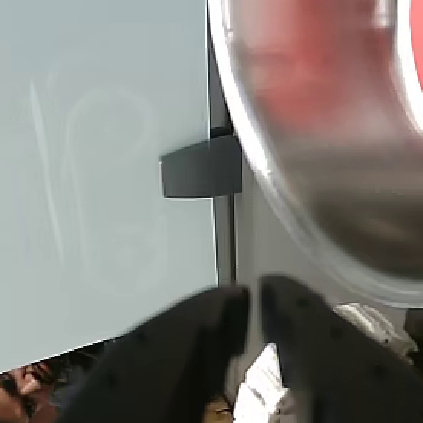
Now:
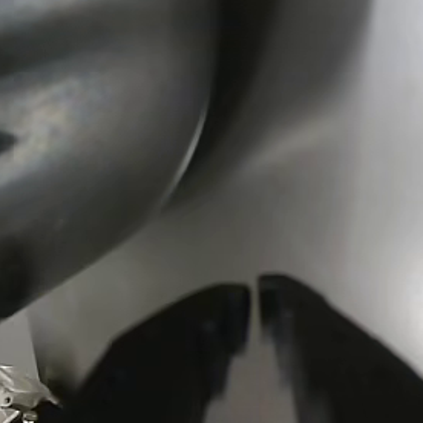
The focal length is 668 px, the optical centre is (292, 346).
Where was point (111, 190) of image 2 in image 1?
out of view
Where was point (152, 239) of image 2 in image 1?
out of view
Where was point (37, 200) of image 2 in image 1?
out of view
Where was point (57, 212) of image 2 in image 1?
out of view
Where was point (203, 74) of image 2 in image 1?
out of view
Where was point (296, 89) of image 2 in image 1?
out of view
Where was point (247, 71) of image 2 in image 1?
out of view
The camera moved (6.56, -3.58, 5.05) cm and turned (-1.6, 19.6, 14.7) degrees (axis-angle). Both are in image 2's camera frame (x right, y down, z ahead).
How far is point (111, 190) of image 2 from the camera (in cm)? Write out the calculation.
In image 1: out of view, so can't triangulate
Estimated depth ≈ 15.0 cm
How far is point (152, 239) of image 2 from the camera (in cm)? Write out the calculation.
In image 1: out of view, so can't triangulate
Estimated depth ≈ 23.2 cm
